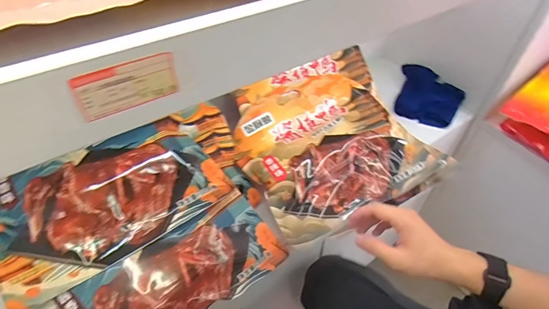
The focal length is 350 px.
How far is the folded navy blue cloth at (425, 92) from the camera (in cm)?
91.0
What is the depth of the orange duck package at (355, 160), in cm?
65.0
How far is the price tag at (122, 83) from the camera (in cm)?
25.6
